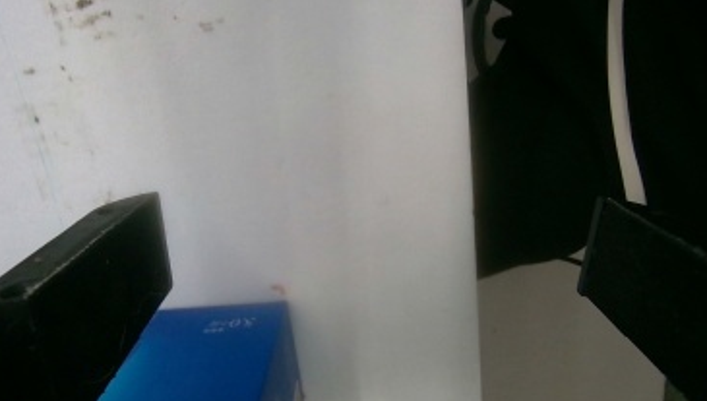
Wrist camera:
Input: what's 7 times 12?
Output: 7 times 12 is 84.
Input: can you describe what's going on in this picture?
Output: two dark gripper fingers reach in from the left and right over a white surface with some brownish marks in one corner. a blue box with small pale print sits near the bottom, partly cut off by the frame. past the surface's right edge there's something black with a pale stripe, and a lighter floor-like area below it.
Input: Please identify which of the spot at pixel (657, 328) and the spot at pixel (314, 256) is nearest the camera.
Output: the spot at pixel (657, 328)
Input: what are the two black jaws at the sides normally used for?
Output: they're for gripping and picking things up.
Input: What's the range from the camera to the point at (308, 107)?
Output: 278 mm
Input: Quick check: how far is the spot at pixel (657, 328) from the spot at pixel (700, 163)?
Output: 327 mm
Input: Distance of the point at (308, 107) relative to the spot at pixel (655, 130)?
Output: 273 mm
